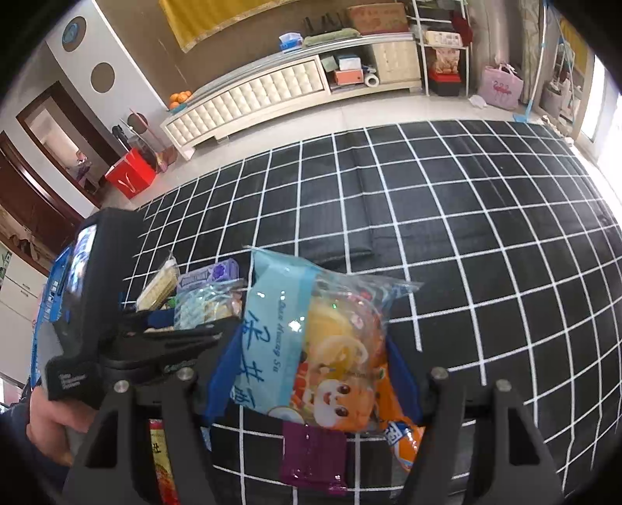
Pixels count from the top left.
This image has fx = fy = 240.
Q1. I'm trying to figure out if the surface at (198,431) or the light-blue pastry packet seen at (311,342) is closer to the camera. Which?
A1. The surface at (198,431)

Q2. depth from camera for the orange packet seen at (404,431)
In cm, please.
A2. Around 8.4 centimetres

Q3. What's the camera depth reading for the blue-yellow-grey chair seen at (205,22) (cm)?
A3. Not in the image

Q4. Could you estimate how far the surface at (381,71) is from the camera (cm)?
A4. Around 101.6 centimetres

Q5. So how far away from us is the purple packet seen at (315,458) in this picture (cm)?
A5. Around 14.0 centimetres

